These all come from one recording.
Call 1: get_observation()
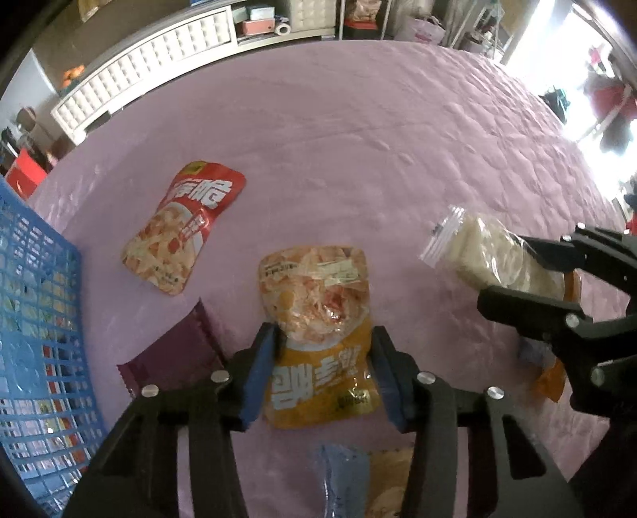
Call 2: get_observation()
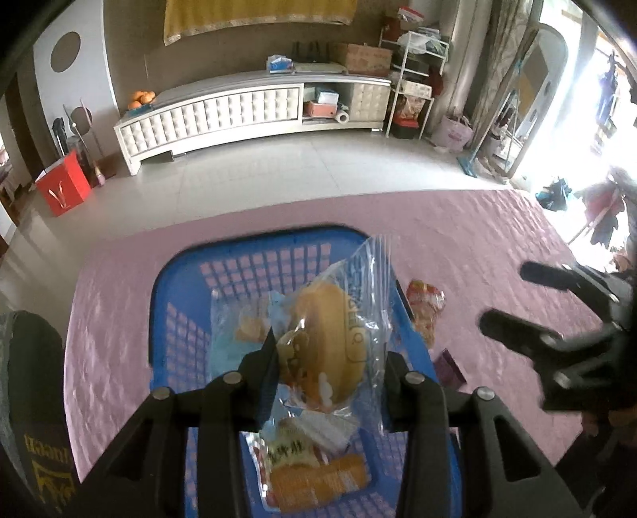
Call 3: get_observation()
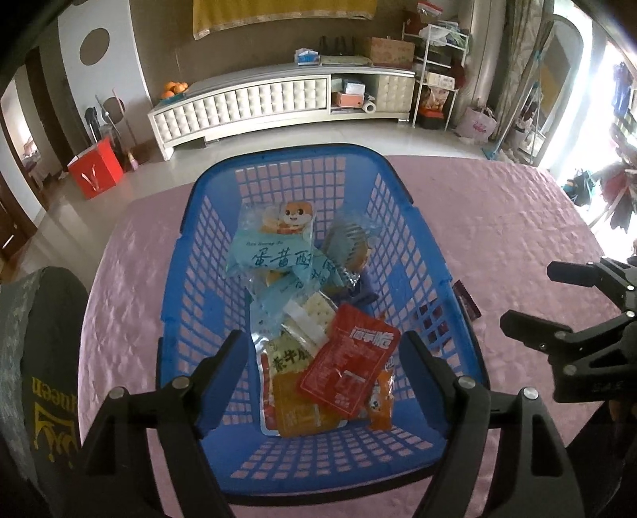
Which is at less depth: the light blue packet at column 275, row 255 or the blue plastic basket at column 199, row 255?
blue plastic basket
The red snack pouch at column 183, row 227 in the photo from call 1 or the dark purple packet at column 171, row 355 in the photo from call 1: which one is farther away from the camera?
red snack pouch
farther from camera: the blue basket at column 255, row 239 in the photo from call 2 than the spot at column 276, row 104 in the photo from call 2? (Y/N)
N.
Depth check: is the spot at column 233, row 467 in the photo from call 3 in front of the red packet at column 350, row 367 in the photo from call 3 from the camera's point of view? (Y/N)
Y.
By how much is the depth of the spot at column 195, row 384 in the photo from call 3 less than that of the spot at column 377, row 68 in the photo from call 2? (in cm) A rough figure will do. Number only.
102
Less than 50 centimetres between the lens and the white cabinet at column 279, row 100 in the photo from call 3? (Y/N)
N.
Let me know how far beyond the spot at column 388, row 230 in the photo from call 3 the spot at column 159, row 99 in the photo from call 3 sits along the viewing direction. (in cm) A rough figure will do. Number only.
92
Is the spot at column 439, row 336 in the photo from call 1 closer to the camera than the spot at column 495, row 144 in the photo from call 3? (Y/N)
Y.
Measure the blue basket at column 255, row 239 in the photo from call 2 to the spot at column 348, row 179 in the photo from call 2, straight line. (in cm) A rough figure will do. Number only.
106
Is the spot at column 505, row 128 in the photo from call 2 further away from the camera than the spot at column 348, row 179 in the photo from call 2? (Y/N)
Y.
